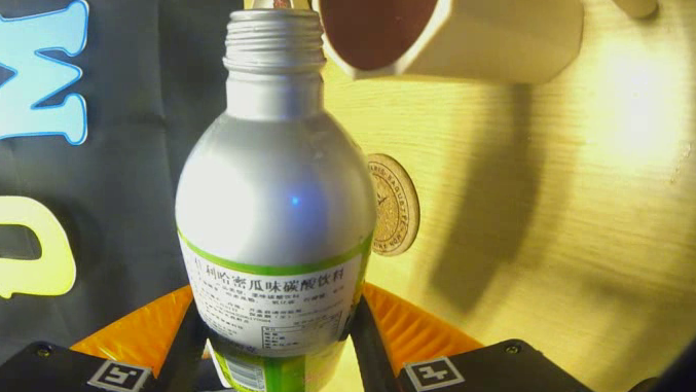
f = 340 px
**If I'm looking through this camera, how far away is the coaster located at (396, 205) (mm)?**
293 millimeters

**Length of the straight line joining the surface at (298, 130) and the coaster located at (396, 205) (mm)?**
218 millimeters

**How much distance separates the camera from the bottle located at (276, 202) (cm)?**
7.9 centimeters

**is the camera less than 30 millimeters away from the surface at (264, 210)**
no

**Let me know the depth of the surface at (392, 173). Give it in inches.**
11.5 inches

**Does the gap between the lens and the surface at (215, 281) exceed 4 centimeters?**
yes

